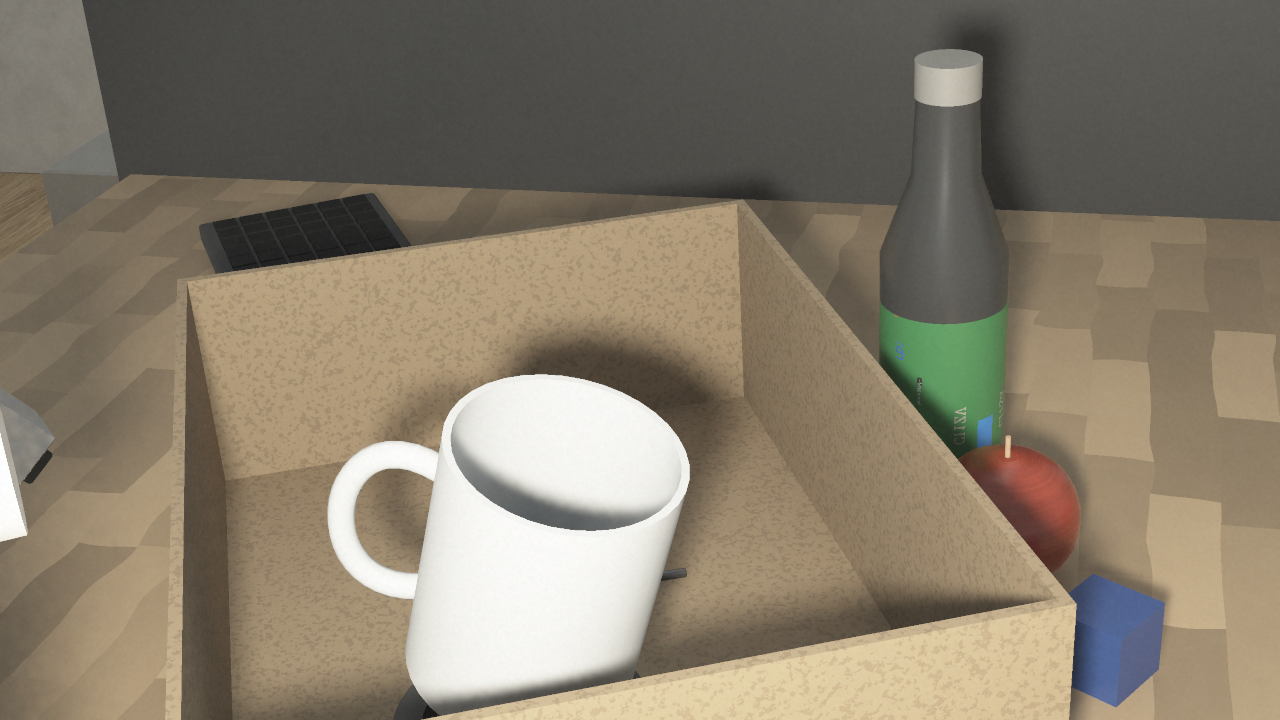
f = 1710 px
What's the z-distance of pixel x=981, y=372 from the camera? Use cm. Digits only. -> 79.9
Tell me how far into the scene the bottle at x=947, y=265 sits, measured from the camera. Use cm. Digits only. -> 77.4
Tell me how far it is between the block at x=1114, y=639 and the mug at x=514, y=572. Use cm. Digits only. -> 26.9
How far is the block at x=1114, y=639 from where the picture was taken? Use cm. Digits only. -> 69.9
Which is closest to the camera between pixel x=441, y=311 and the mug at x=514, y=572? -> mug at x=514, y=572
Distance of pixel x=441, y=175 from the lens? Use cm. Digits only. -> 131.2
